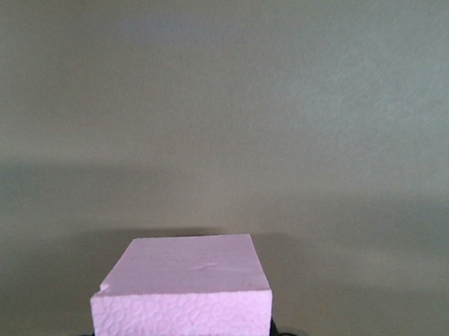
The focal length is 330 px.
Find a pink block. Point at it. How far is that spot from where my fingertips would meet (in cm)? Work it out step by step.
Where the fingertips would meet: at (191, 307), depth ≈ 16.4 cm
Pink block: at (181, 307), depth ≈ 11.0 cm
Forward = object depth - fingertip depth = 11.0 - 16.4 = -5.4 cm
Right of the fingertips ≈ 0.0 cm
Down from the fingertips ≈ -2.0 cm
Total distance = sqrt(forward^2 + right^2 + down^2) = sqrt((-5.4)^2 + 0.0^2 + (-2.0)^2) = 5.8 cm
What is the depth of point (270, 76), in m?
0.20
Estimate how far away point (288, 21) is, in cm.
19.0
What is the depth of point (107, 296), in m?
0.11
